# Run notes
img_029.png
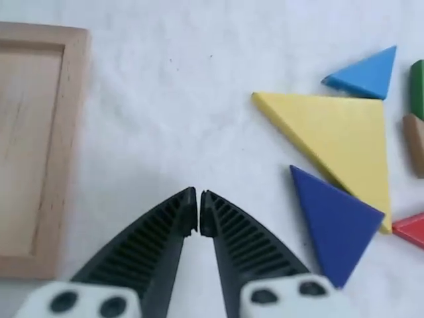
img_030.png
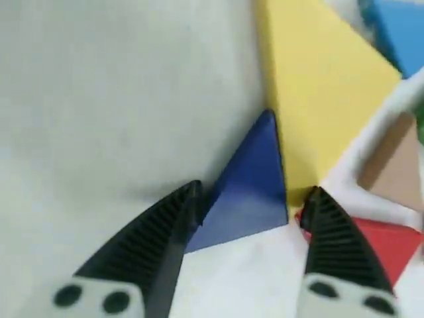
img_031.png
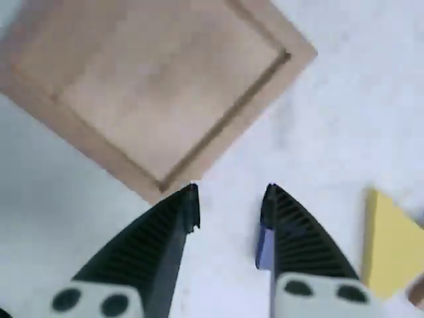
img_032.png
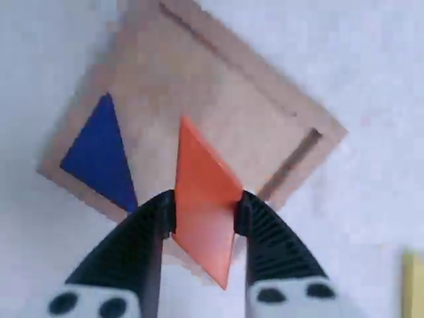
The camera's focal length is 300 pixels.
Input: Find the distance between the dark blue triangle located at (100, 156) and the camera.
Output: About 160 mm.
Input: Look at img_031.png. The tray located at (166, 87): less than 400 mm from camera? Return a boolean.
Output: True
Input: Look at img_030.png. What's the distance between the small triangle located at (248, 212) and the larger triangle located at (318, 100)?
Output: About 50 mm.
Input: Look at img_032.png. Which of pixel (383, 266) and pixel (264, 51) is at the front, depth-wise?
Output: Pixel (264, 51).
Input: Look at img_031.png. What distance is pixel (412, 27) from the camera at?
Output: About 152 mm.
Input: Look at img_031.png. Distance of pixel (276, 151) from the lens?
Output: About 167 mm.
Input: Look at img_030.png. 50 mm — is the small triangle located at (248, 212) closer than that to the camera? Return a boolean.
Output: False
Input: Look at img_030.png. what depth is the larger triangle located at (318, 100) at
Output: About 105 mm.
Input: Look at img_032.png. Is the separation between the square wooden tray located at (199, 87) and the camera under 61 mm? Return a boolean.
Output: False
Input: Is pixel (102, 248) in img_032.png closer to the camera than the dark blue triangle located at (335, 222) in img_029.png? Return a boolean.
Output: True
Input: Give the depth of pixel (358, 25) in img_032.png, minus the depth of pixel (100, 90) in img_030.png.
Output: 44 mm.
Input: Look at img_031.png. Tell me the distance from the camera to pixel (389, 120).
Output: About 165 mm.
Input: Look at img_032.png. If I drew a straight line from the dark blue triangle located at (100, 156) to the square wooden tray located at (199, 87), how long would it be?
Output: About 65 mm.
